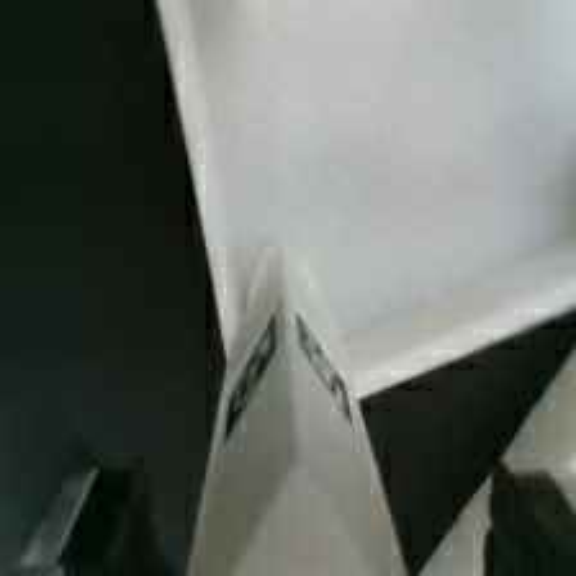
[INFO] deeper object, point (253, 459) vs point (50, 291): point (50, 291)
[INFO] depth reading for point (302, 451) (inches): 2.5
[INFO] point (307, 459) depth estimate (inches): 2.5
[INFO] point (441, 214) camera range (inches): 7.5
[INFO] camera depth of point (250, 63) (inches): 7.0
[INFO] Euclidean point (307, 459)–point (322, 137) (inches): 5.2
[INFO] point (50, 291)–point (302, 451) distance (inches): 6.7
